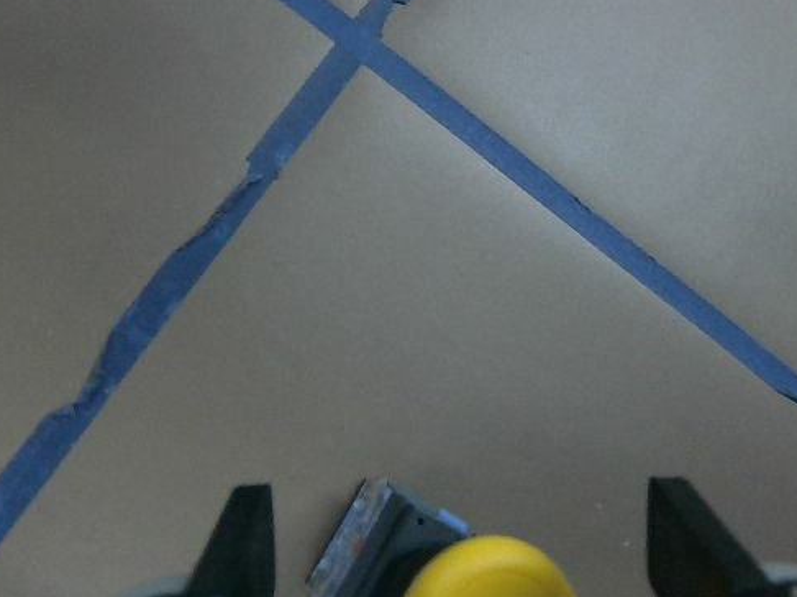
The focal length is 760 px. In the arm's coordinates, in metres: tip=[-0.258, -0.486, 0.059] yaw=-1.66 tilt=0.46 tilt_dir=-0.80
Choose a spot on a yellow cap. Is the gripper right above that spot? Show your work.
Yellow cap: at (486, 581)
Going straight down, the gripper lands at: (393, 491)
Offset right in the picture ~ 0.002 m
Offset up in the picture ~ -0.012 m
Picture right, in the arm's axes = (cos(yaw), sin(yaw)) = (cos(-1.66), sin(-1.66)) = (-0.089, -0.996)
Picture up, in the arm's axes = (-sin(yaw), cos(yaw)) = (0.996, -0.089)
Move = offset right * picture right + offset up * picture up = 0.002 * (-0.089, -0.996) + (-0.012) * (0.996, -0.089) = (-0.012, -0.001) m
Goal = tip + move = (-0.258, -0.486) + (-0.012, -0.001) = (-0.270, -0.487) m
Distance to move = sqrt((-0.012)**2 + (-0.001)**2) = 0.012 m
Lined up (within 0.02 m)? 0.012 < 0.02, so yes
